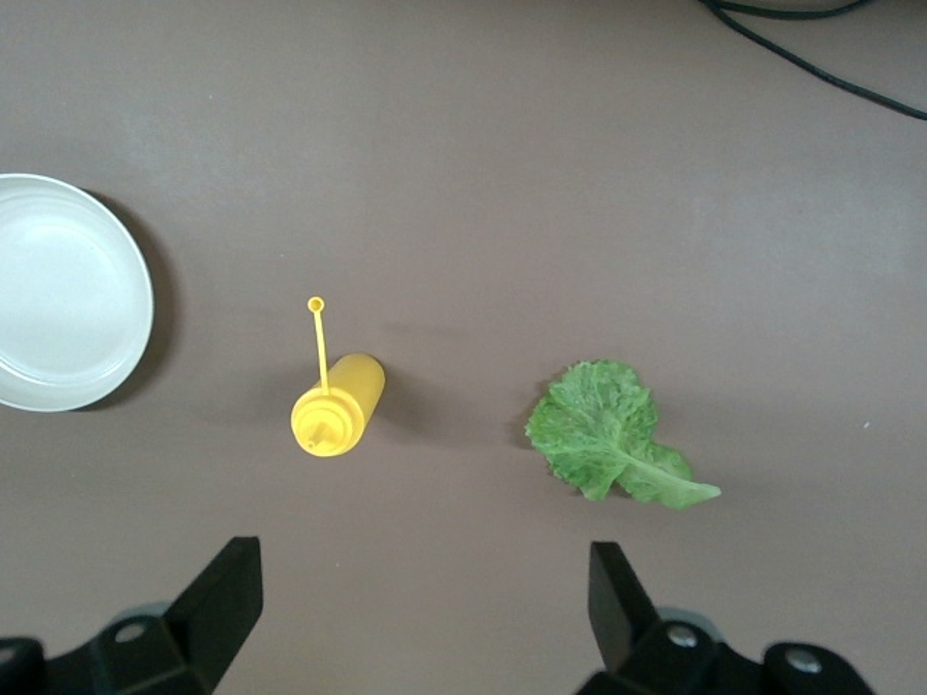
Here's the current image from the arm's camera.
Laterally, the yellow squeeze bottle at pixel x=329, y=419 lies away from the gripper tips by 7 centimetres left.
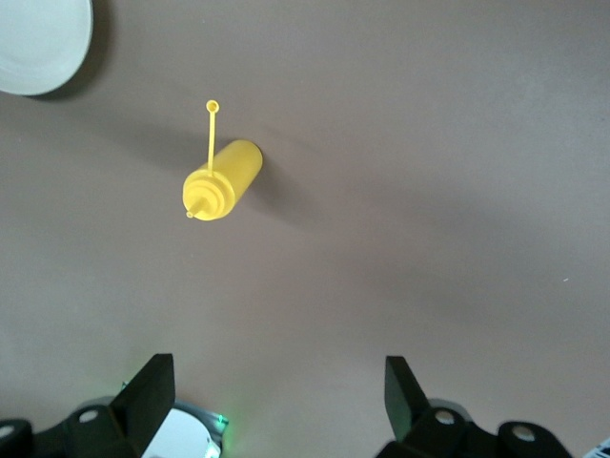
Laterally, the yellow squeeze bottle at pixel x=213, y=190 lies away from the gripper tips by 7 centimetres left.
